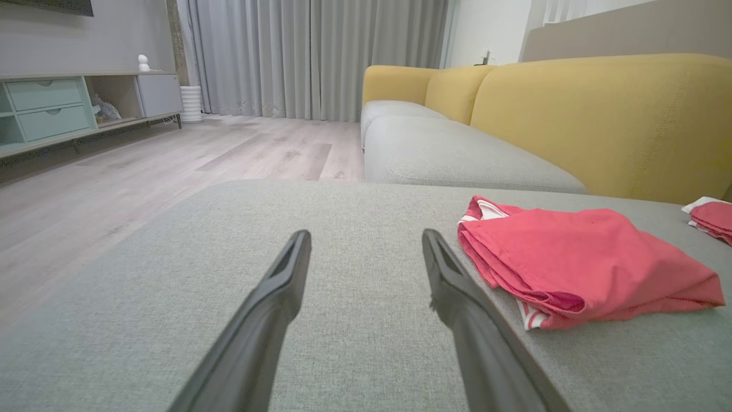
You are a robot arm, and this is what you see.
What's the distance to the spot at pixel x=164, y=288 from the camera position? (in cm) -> It's 24.2 cm away.
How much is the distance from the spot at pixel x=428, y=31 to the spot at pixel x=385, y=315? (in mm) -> Looks like 3823 mm.
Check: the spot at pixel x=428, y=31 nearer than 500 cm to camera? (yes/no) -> Yes
